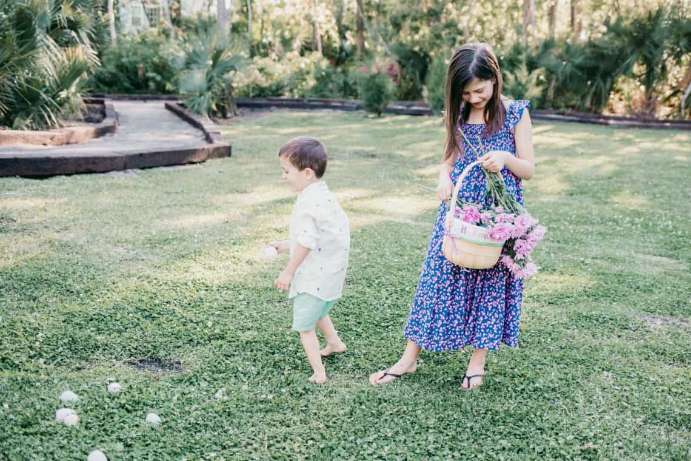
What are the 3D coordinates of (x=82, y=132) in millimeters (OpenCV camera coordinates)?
(-3969, -1479, 9461)

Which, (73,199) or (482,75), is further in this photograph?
(73,199)

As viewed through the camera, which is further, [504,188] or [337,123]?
[337,123]

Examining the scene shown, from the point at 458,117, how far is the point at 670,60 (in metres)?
15.3

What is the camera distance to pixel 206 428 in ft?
8.42

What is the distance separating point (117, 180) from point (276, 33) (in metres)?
14.5

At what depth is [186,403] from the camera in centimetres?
274

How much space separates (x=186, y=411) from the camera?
2.67m

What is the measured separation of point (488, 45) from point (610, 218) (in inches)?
161

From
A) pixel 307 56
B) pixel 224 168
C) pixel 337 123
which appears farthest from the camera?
pixel 307 56

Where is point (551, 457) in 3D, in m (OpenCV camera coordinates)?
(0.81, 0.89, 2.46)

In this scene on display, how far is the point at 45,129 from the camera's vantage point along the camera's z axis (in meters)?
9.41

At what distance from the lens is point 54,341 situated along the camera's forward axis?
322 cm

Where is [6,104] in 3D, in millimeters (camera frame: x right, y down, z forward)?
(-4830, -1795, 8938)

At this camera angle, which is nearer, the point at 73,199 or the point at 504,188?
the point at 504,188

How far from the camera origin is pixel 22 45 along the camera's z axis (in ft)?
29.2

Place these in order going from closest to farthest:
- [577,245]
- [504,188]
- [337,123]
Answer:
[504,188] → [577,245] → [337,123]

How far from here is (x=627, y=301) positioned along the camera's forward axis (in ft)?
13.6

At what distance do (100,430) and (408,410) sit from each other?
1.28 metres

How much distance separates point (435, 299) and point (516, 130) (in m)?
0.86

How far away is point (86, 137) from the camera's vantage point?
9.65 metres

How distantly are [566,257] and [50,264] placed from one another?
12.8 feet

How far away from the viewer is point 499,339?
2932mm
